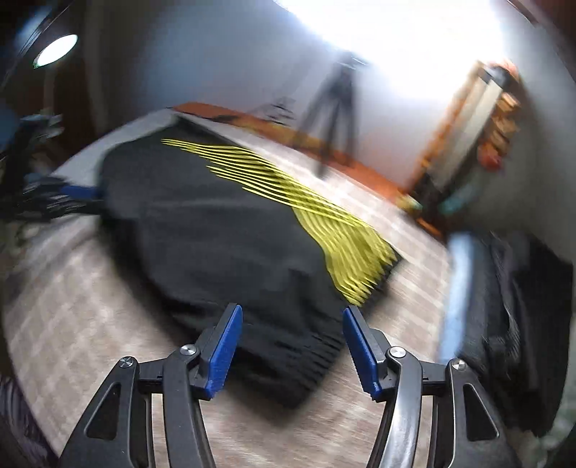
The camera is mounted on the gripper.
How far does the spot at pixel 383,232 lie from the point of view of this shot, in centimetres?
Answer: Depth: 27.2 centimetres.
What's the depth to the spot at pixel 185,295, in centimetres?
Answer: 16.6 centimetres.
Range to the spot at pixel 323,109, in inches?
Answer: The depth is 12.3 inches.
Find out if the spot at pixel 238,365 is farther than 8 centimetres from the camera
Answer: yes
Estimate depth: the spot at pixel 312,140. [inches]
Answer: The spot at pixel 312,140 sits about 14.5 inches away.
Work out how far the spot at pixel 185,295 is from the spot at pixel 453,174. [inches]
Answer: Just about 14.2 inches.
